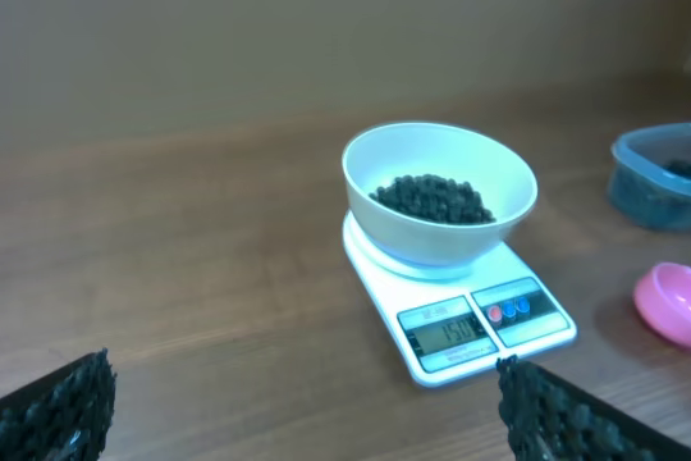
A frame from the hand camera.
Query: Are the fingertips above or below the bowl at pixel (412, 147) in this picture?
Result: Below.
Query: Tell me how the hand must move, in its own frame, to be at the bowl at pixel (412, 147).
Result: Right by 100 mm, down by 40 mm, forward by 360 mm.
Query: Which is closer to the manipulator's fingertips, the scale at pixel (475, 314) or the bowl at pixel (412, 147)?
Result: The scale.
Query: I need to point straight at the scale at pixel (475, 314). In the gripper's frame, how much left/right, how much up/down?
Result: Right by 134 mm, down by 144 mm.
